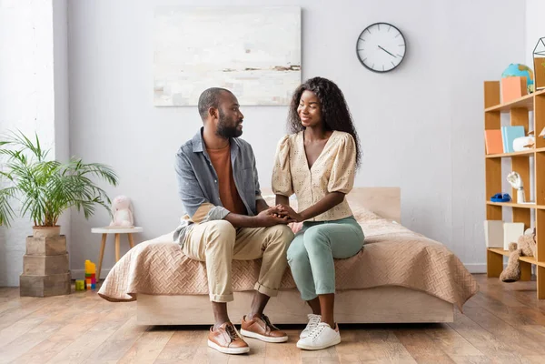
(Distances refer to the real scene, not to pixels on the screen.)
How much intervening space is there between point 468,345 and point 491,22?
2.77 m

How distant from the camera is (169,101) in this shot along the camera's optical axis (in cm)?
452

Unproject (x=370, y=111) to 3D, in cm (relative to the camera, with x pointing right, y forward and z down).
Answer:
(67, 454, -48)

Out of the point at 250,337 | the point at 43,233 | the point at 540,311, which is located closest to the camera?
the point at 250,337

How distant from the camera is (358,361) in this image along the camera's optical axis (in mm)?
2279

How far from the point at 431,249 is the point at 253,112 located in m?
2.08

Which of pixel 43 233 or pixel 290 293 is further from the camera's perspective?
pixel 43 233

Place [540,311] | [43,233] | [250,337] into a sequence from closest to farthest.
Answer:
1. [250,337]
2. [540,311]
3. [43,233]

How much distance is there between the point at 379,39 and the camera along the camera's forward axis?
4504 mm

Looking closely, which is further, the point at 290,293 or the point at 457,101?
the point at 457,101

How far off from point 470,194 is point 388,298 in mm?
2014

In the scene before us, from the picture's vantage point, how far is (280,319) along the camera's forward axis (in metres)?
2.81

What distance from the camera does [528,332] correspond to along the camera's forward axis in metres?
2.66

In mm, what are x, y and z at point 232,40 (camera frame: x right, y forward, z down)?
(-268, 4496, -959)

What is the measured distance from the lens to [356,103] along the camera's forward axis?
14.9ft

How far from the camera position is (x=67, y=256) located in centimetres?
399

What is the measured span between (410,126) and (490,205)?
742mm

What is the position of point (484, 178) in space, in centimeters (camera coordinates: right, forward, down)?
(146, 455, -2)

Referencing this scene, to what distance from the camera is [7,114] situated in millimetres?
4277

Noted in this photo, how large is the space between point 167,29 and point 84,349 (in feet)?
8.62

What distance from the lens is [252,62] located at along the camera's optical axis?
4488 millimetres

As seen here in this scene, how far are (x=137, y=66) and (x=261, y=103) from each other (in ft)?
2.91

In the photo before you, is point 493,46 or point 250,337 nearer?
point 250,337
